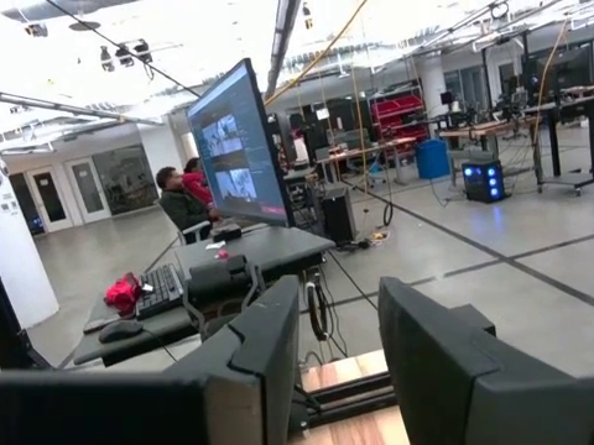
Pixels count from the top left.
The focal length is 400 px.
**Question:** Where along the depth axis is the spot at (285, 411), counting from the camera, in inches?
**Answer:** ~3.3 inches

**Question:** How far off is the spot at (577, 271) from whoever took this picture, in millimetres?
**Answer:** ~2869 millimetres

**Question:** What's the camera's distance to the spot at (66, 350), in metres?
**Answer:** ~3.220 metres

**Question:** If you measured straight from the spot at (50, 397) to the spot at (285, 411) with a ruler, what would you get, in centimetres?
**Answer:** ~5.9 centimetres

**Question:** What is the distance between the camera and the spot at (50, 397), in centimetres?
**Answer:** ~3.5 centimetres

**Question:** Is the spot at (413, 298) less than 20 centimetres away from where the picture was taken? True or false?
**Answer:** true

